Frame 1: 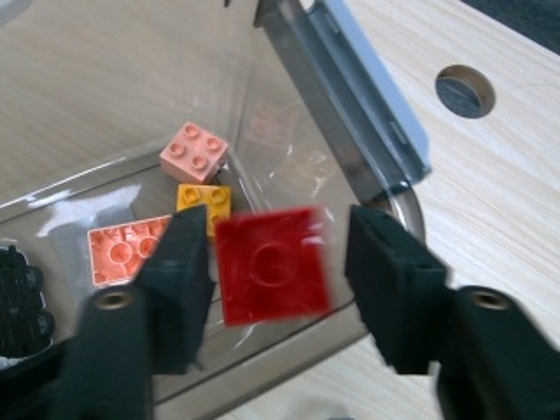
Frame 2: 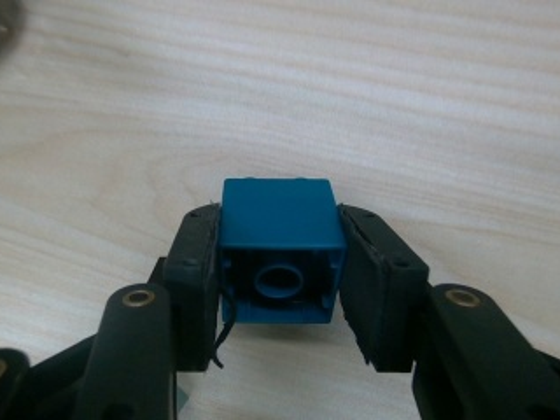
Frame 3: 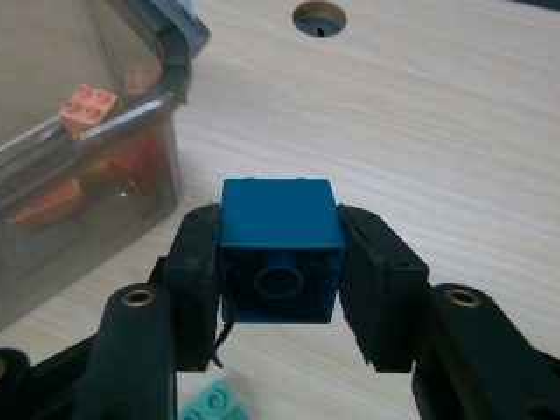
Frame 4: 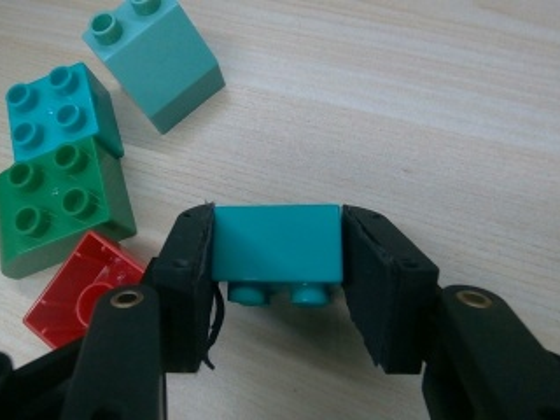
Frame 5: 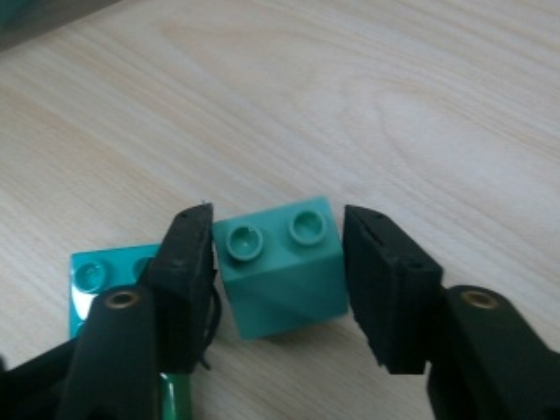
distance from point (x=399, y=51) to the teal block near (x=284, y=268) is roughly 105 millimetres
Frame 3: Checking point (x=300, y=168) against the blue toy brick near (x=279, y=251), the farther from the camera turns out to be point (x=300, y=168).
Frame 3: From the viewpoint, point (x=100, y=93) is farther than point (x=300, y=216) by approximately 175 millimetres.
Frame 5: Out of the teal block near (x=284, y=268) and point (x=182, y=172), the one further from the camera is point (x=182, y=172).
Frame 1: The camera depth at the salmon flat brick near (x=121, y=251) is 205 millimetres.
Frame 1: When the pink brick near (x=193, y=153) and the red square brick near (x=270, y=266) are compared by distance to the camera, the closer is the red square brick.
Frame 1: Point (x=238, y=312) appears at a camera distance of 95 millimetres.
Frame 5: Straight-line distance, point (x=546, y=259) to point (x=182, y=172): 124 millimetres.
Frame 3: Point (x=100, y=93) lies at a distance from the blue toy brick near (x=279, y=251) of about 243 millimetres.
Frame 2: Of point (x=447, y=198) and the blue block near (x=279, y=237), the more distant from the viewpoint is point (x=447, y=198).
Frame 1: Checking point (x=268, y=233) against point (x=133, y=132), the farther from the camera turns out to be point (x=133, y=132).
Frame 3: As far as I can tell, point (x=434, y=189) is 286 millimetres from the camera.
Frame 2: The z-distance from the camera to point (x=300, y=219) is 94 millimetres.
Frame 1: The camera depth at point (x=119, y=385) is 48 millimetres.
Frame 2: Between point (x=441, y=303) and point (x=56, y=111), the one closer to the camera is point (x=441, y=303).
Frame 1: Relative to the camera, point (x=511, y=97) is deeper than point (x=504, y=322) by 256 millimetres.
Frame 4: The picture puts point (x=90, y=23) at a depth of 117 millimetres.
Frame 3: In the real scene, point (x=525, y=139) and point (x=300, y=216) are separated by 289 millimetres, point to point.
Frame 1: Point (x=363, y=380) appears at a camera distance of 233 millimetres.
